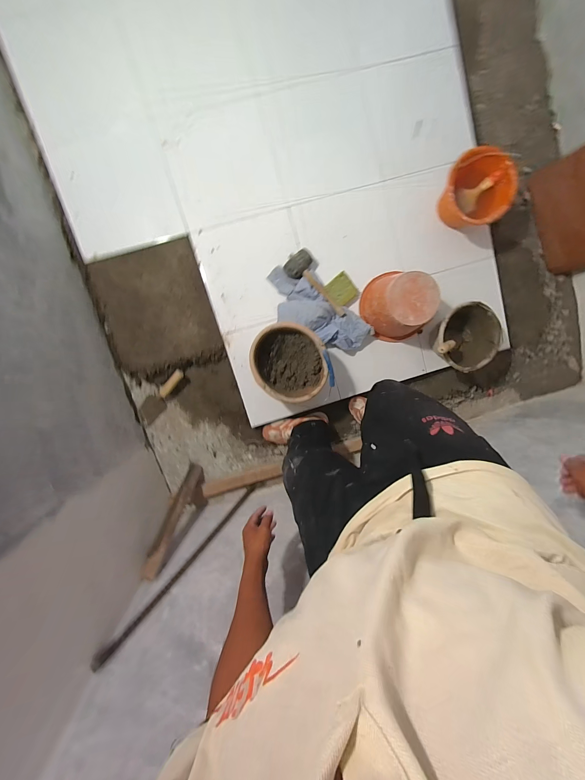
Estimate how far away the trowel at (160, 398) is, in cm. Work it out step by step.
Opposite edges: (183, 371), (141, 420)
Actual size ≈ 26.8 cm
Size in the image = √((183 − 141)² + (420 − 371)²) = 65 px
Focal length ≈ 290 px
Distance from the camera = focal length × actual size / size in the image = 290 × 26.8 / 65 = 119.6 cm
